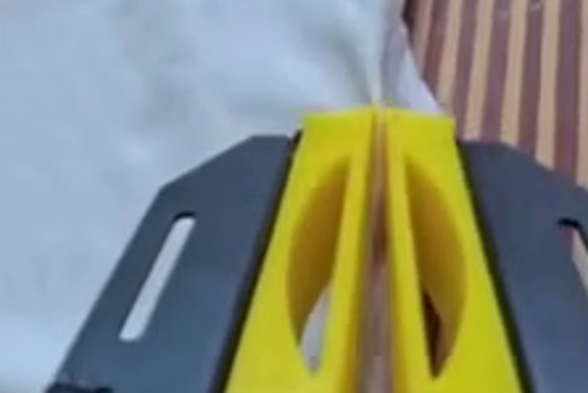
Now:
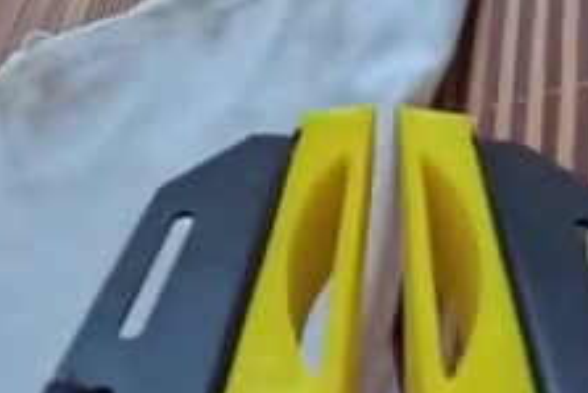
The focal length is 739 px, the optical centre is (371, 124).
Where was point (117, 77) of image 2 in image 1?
out of view
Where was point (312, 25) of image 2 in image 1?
out of view
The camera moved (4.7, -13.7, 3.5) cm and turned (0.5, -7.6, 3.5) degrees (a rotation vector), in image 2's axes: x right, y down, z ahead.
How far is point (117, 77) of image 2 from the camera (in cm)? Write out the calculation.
Same point in image 1: out of view, so can't triangulate
Depth by eye ≈ 56.7 cm
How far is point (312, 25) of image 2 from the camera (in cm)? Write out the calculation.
Same point in image 1: out of view, so can't triangulate
Depth by eye ≈ 40.5 cm
